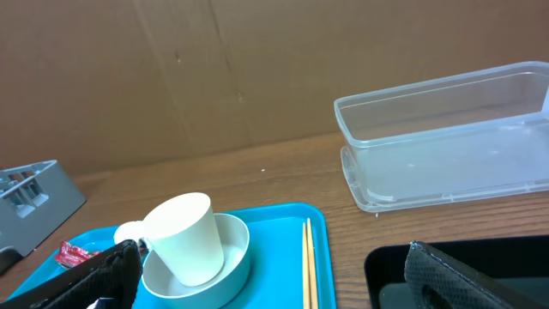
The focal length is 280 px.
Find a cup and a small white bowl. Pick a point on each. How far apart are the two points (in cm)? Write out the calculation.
Cup: pixel (177, 227), depth ~ 28.5 cm
Small white bowl: pixel (208, 295), depth ~ 26.8 cm
Difference in the image plane ~ 7.2 cm
Depth difference = 28.5 - 26.8 = 1.7 cm
Distance = sqrt(difference in the image plane**2 + depth difference**2) = sqrt(7.2**2 + 1.7**2) = 7.4 cm
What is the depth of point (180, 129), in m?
0.657
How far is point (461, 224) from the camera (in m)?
0.320
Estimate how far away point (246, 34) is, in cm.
54.4
